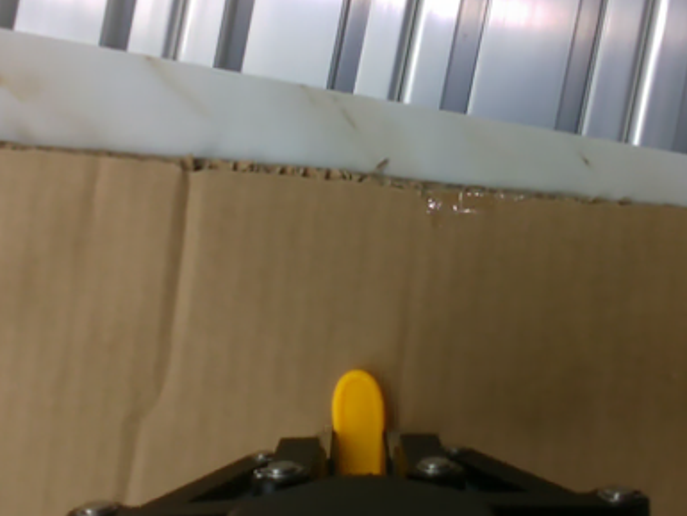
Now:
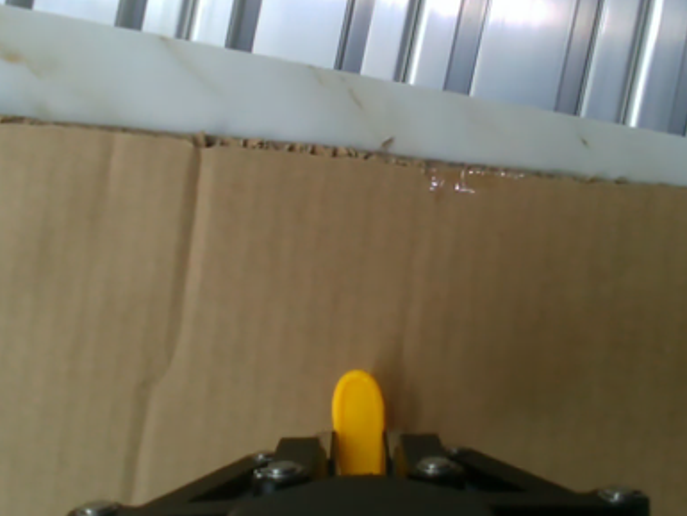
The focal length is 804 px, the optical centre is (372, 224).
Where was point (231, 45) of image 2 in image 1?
[221, 57]
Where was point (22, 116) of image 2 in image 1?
[3, 141]
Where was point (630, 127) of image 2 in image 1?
[634, 145]
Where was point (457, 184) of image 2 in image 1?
[455, 207]
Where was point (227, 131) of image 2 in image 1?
[216, 153]
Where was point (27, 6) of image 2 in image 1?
[9, 25]
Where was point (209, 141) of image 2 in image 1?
[198, 165]
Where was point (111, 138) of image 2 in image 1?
[96, 162]
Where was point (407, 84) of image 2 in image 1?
[403, 101]
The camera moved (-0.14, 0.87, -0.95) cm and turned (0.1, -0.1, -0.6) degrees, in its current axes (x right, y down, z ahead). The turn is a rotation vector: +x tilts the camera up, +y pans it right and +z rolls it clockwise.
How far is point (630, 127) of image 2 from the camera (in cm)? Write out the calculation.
Same point in image 1: (634, 145)
Lens distortion: small
Corrected for the turn = (634, 145) rotated by (-0.1, 0.1, 0.6) degrees = (636, 149)
Shift in y = 149 - 127 = 22 px
Pixels from centre = 149 - 224 = -75 px
Depth = (focal length * move down - pixels from centre * move ahead) / shift = (804 * 0.87 - (-75) * (-0.95)) / 22 = (699.48 - 71.25) / 22 = 628.23 / 22 = 28.6 cm
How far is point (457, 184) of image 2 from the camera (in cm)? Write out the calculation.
Same point in image 1: (455, 207)
Lens distortion: small
Corrected for the turn = (455, 207) rotated by (-0.1, 0.1, 0.6) degrees = (457, 209)
Shift in y = 209 - 184 = 25 px
Pixels from centre = 209 - 224 = -15 px
Depth = (focal length * move down - pixels from centre * move ahead) / shift = (804 * 0.87 - (-15) * (-0.95)) / 25 = (699.48 - 14.25) / 25 = 685.23 / 25 = 27.4 cm
